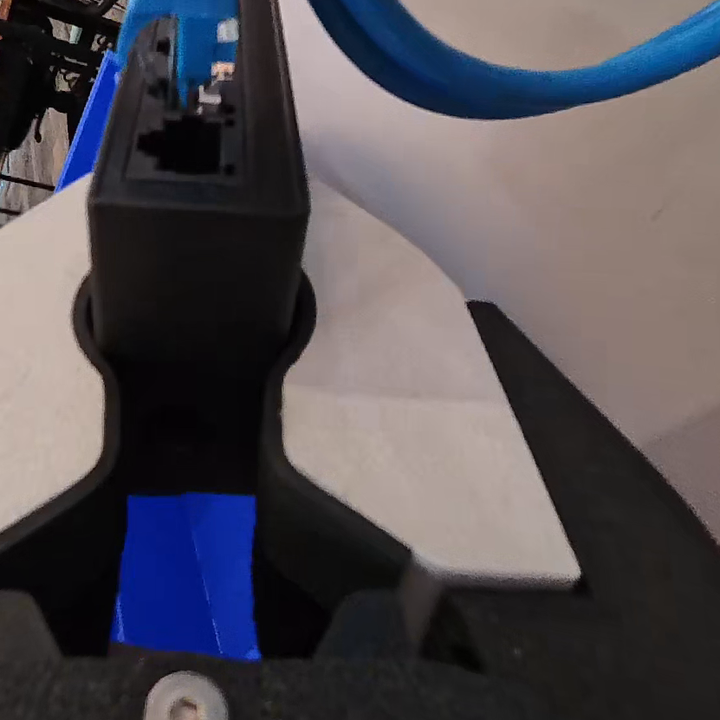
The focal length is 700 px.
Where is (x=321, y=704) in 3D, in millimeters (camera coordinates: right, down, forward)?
(-4, 23, 56)

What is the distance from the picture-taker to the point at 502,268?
0.26 meters

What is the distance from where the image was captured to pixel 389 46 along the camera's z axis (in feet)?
0.28

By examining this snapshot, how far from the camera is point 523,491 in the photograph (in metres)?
0.08

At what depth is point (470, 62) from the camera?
0.314 ft

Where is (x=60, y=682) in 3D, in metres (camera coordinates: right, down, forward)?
(-0.023, 0.023, 0.052)

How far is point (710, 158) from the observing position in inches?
8.17

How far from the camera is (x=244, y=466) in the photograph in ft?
0.33

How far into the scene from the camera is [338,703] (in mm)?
56

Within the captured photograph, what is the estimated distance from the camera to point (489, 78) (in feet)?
0.32

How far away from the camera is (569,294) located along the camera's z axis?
0.24 meters
